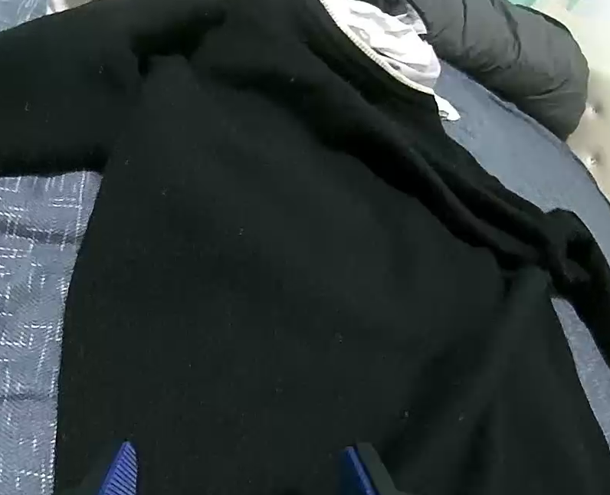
- real distance the dark grey rolled duvet seen at (488, 24) to the black long-sleeved knit sweater seen at (273, 229): 0.921 m
- depth at the black long-sleeved knit sweater seen at (273, 229): 0.217 m
- the dark grey rolled duvet seen at (488, 24) camera depth: 0.883 m
- true distance the spot at pixel (119, 175) to the spot at pixel (68, 50): 0.077 m
- sensor-to-spot at pixel (119, 175) distance: 0.182 m
- distance camera to the spot at pixel (129, 454): 0.104 m
